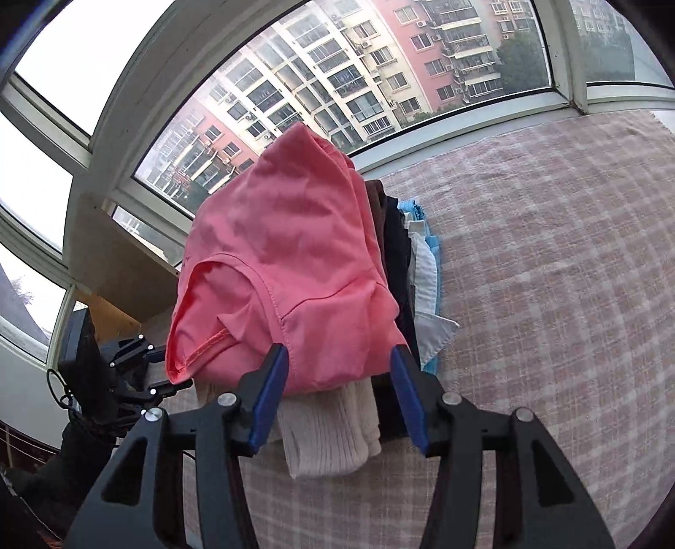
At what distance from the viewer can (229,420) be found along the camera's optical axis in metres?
0.074

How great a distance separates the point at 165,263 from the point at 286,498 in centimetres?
58.5

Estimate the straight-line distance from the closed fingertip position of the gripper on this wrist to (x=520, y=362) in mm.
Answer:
181

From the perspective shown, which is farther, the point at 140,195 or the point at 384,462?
the point at 140,195

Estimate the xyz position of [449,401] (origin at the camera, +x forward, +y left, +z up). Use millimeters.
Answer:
(79, -39, -41)

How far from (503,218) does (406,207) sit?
0.121 metres

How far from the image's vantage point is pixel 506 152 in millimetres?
283

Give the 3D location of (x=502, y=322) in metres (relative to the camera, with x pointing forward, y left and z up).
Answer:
(0.215, -0.160, -0.036)

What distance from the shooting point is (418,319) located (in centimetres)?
22.6

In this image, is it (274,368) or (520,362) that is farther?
(520,362)

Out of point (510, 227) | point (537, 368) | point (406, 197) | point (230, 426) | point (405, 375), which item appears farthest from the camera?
point (406, 197)

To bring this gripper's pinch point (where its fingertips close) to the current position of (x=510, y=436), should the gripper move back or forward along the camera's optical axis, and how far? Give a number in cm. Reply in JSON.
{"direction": "back", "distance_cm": 6.7}

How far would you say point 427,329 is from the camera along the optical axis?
0.220m

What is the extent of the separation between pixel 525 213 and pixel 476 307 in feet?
0.439

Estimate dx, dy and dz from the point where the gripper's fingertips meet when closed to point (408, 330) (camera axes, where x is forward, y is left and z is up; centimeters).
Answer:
(7.3, -5.6, 0.1)

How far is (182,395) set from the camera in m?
0.465

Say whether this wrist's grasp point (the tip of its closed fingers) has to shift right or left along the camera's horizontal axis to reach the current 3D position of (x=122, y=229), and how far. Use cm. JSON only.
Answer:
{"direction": "left", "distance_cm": 50.9}

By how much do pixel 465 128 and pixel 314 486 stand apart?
1.797 feet

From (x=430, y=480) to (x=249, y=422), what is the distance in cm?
21.0

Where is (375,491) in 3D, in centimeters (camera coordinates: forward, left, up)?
(20.3, -3.9, -21.1)

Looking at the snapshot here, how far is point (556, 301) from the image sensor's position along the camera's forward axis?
189 millimetres

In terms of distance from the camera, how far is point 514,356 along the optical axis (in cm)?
19.5

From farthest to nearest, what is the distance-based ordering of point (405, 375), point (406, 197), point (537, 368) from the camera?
point (406, 197), point (537, 368), point (405, 375)

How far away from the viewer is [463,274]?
0.259 metres

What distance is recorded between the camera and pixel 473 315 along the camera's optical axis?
0.770ft

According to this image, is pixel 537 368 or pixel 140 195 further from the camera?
pixel 140 195

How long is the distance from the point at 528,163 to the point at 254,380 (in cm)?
39.6
